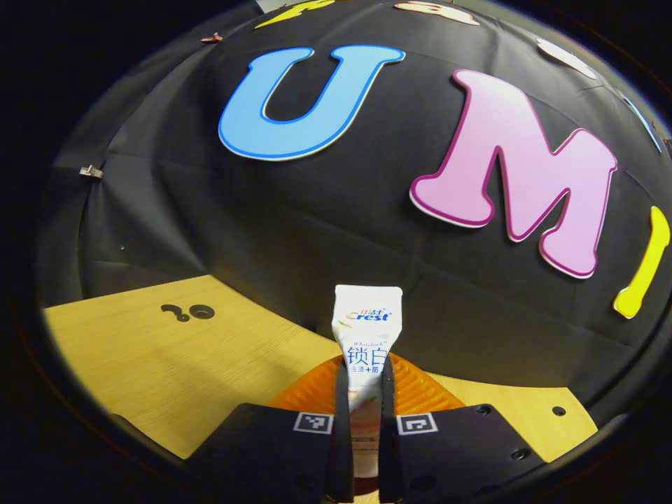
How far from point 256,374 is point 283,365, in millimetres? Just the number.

53

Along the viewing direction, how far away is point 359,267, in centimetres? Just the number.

33.1

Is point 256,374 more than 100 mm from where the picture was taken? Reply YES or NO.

YES

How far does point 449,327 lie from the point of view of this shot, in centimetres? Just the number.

30.4

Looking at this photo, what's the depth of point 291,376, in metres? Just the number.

0.294

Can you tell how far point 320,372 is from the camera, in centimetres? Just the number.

11.0

